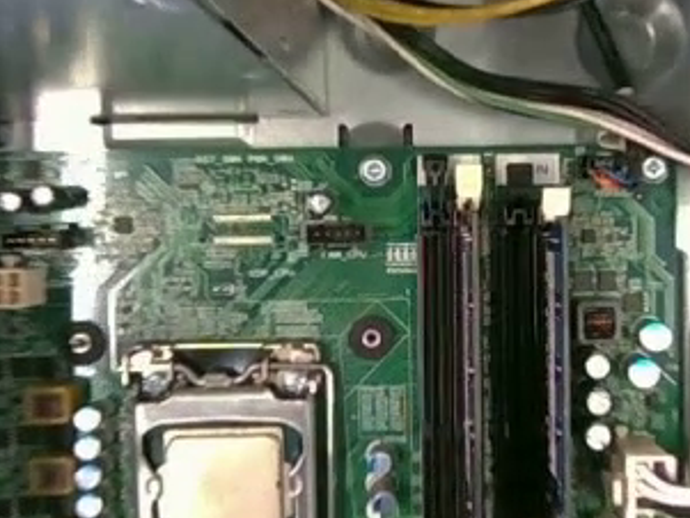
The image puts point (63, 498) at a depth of 9.7 in.
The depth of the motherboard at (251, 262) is 9.5 in.
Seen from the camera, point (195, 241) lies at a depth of 9.5 in.
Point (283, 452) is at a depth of 9.3 in.
